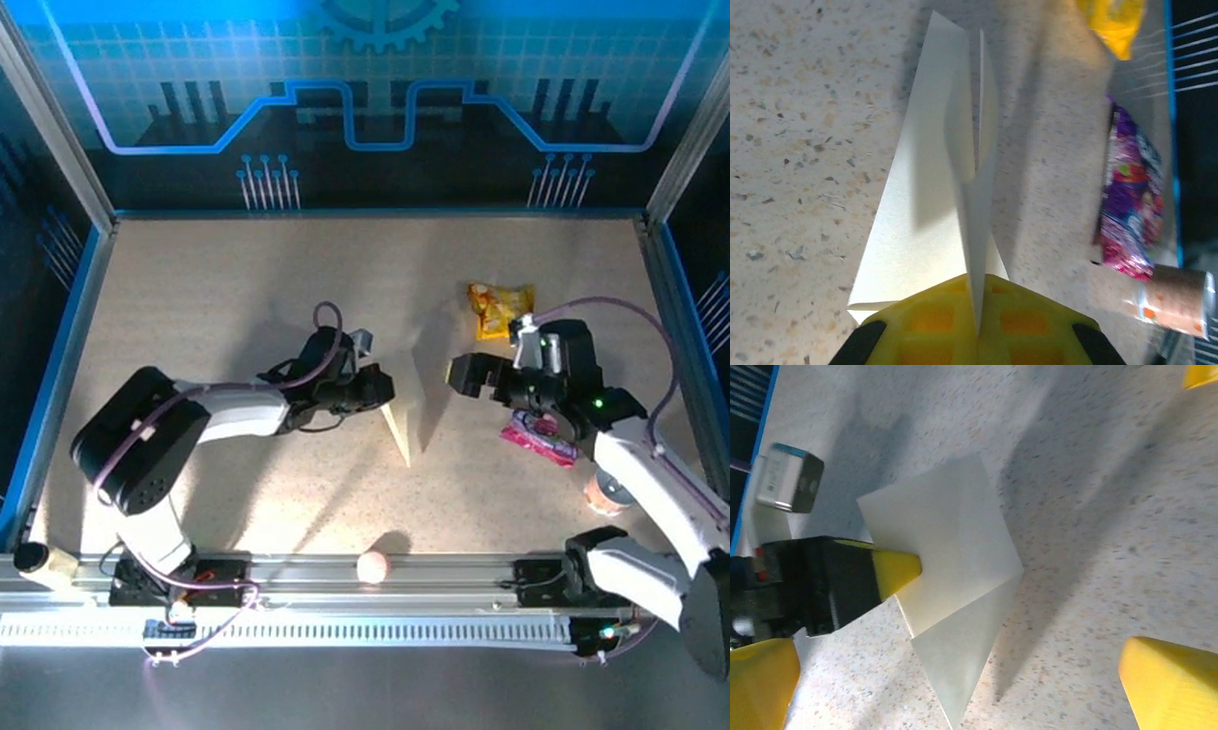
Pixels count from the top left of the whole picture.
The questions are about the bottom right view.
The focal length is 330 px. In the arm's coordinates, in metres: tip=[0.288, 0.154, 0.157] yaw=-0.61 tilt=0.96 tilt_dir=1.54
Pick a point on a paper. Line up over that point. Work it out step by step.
Paper: at (952, 532)
Going straight down, the gripper lands at: (1101, 641)
Gap right in the image ≈ -0.082 m
Gap up in the image ≈ 0.077 m
Image right, in the arm's axes = (cos(yaw), sin(yaw)) = (cos(-0.61), sin(-0.61)) = (0.820, -0.573)
Image up, in the arm's axes = (-sin(yaw), cos(yaw)) = (0.573, 0.820)
Move = gap right × image right + gap up × image up = -0.082 × (0.820, -0.573) + 0.077 × (0.573, 0.820) = (-0.023, 0.110) m
New position = tip + move = (0.288, 0.154) + (-0.023, 0.110) = (0.265, 0.264) m
Length of the move = √((-0.023)² + 0.110²) = 0.112 m
Lined up already (within 0.02 m)? 0.112 ≥ 0.02, so no
